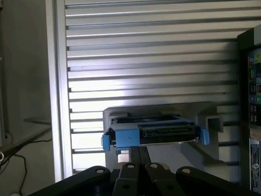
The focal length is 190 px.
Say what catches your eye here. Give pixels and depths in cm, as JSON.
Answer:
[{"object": "disk", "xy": [155, 132], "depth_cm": 20.9}]

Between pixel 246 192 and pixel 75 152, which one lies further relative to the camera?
pixel 75 152

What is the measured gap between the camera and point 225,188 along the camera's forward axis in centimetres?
8.8

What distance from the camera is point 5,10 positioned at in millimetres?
1151

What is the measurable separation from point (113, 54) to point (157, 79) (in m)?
0.096

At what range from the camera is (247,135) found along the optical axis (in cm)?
35.0

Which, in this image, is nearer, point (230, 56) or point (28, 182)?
point (230, 56)

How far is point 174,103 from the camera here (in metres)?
0.365

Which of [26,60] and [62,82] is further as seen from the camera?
[26,60]

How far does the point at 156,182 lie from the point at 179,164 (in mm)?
298

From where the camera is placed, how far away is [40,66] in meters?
1.160

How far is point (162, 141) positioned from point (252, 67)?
0.237 meters

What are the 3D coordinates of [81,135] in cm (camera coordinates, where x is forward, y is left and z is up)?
(36.3, 9.5, -7.2)

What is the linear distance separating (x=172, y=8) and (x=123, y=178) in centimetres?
34.8

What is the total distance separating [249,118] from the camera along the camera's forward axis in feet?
1.138

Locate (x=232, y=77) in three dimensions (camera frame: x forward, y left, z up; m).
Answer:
(0.364, -0.197, 0.039)

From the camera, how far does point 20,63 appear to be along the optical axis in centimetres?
115.8

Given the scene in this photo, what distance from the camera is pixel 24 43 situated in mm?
1155
